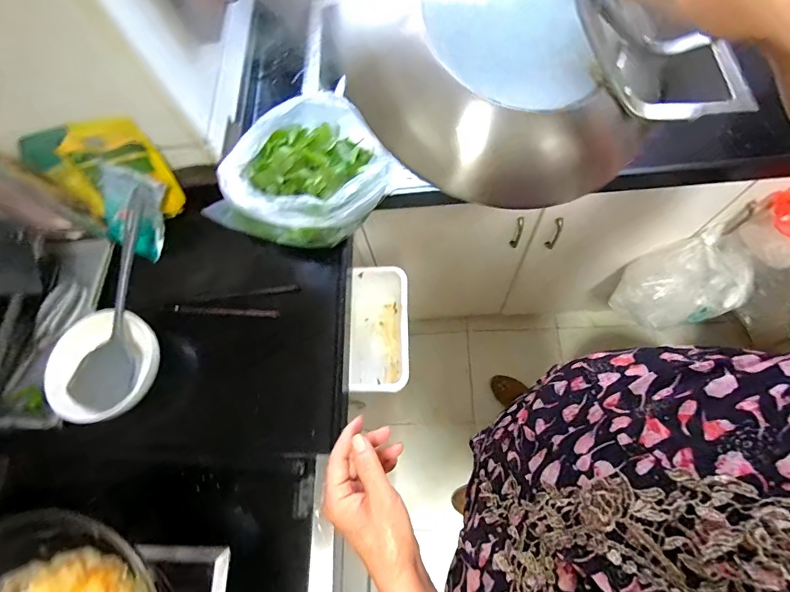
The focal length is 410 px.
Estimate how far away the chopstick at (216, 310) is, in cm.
62.6
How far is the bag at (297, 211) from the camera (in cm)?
60.4
